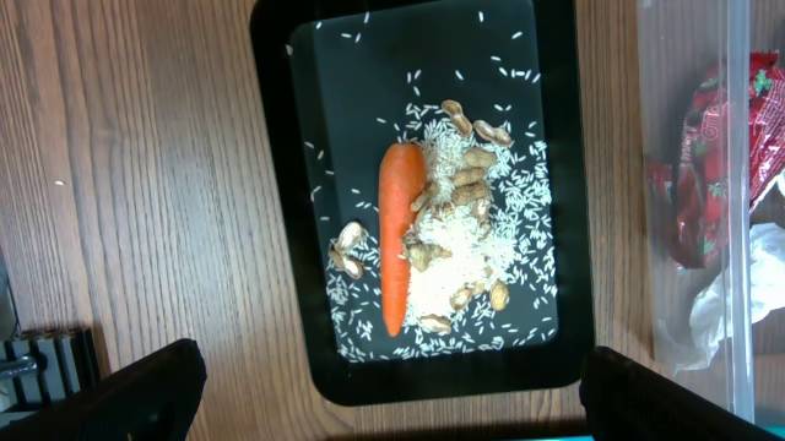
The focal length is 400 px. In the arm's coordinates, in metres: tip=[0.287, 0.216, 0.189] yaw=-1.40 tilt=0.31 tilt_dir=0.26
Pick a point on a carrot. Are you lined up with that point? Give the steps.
Carrot: at (401, 172)
Where the gripper would land: (399, 236)
Error right in the image: about 0.001 m
Error up in the image: about 0.041 m
Image right, in the arm's axes = (cos(yaw), sin(yaw)) = (cos(-1.40), sin(-1.40)) = (0.170, -0.985)
Image up, in the arm's axes = (-sin(yaw), cos(yaw)) = (0.985, 0.170)
Move = error right * image right + error up * image up = 0.001 * (0.170, -0.985) + 0.041 * (0.985, 0.170) = (0.041, 0.006) m
Target = tip + move = (0.287, 0.216) + (0.041, 0.006) = (0.328, 0.222) m
Distance to move = sqrt(0.041^2 + 0.006^2) = 0.041 m
Lined up (within 0.02 m)? 0.041 >= 0.02, so no
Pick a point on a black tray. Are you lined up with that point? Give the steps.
Black tray: at (537, 366)
Where the gripper would land: (399, 236)
Error right in the image: about 0.104 m
Error up in the image: about -0.101 m
Image right, in the arm's axes = (cos(yaw), sin(yaw)) = (cos(-1.40), sin(-1.40)) = (0.170, -0.985)
Image up, in the arm's axes = (-sin(yaw), cos(yaw)) = (0.985, 0.170)
Move = error right * image right + error up * image up = 0.104 * (0.170, -0.985) + (-0.101) * (0.985, 0.170) = (-0.082, -0.120) m
Target = tip + move = (0.287, 0.216) + (-0.082, -0.120) = (0.205, 0.096) m
Distance to move = sqrt((-0.082)^2 + (-0.120)^2) = 0.145 m
Lined up (within 0.02 m)? 0.145 >= 0.02, so no
